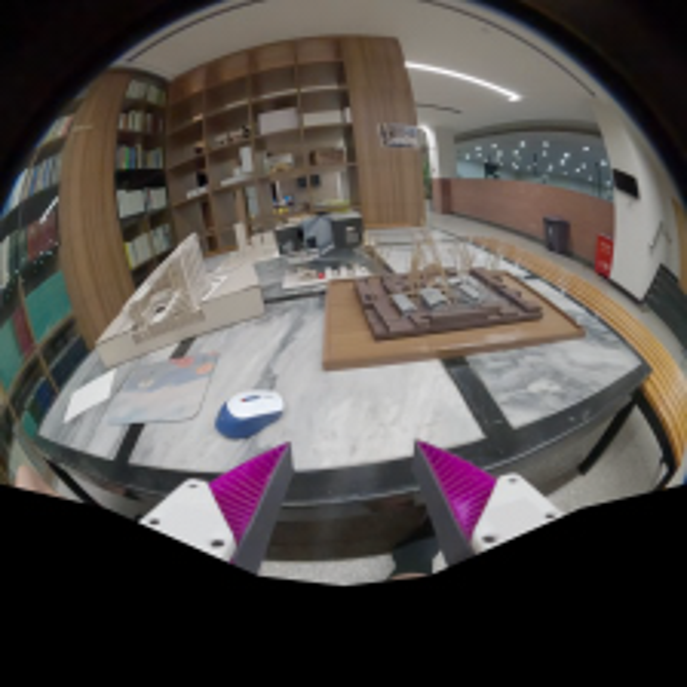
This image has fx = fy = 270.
<question>What's the z-distance of the pale mouse mat located at 145,391 from the camera? Tell me briefly.</question>
<answer>Looks like 17.7 in.</answer>
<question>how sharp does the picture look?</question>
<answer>a bit soft and low-res</answer>
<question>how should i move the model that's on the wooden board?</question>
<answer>lift it by the board and keep it level so the delicate pieces on top don't get knocked.</answer>
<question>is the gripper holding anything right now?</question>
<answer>no, it's empty</answer>
